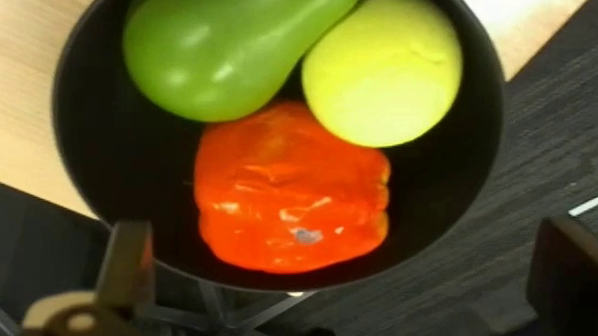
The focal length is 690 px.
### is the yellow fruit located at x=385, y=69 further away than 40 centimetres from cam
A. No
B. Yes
A

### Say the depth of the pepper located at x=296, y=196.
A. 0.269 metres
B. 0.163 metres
A

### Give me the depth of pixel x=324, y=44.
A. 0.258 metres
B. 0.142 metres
A

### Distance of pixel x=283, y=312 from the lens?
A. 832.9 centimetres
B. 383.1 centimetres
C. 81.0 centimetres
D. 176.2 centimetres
D

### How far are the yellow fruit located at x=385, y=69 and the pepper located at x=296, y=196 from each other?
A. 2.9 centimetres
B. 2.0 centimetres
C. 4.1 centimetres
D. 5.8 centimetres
D

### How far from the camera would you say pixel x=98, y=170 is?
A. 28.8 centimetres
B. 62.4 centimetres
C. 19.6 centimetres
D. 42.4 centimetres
A

